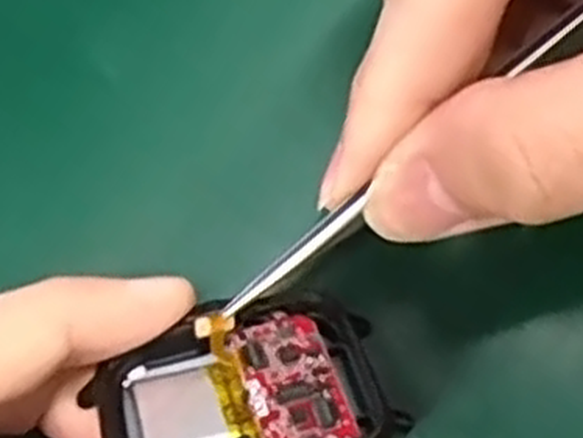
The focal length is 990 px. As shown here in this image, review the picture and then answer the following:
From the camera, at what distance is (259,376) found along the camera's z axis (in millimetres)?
162

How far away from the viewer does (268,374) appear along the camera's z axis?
16.3 centimetres

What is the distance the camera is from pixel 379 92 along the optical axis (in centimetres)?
15.0

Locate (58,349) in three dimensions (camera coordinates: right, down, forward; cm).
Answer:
(-3.5, 2.0, 15.0)

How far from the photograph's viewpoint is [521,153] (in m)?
0.134

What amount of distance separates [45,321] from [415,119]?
0.063 meters

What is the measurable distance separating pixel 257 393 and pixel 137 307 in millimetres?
24

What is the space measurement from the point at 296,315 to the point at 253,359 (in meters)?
0.012

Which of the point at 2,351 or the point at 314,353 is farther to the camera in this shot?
the point at 314,353

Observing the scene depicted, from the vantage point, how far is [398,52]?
146 mm

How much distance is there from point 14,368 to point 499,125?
77 millimetres

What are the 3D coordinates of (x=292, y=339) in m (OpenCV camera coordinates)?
(0.000, 0.020, 0.168)

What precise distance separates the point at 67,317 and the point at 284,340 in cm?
3.7

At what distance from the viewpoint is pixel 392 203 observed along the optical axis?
0.514 feet

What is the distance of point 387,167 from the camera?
0.155 m

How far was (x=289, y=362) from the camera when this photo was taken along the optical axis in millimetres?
164

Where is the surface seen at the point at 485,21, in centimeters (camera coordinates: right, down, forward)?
(2.8, -2.8, 14.0)

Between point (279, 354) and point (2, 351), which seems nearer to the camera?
point (2, 351)

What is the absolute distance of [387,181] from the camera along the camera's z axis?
0.511 feet
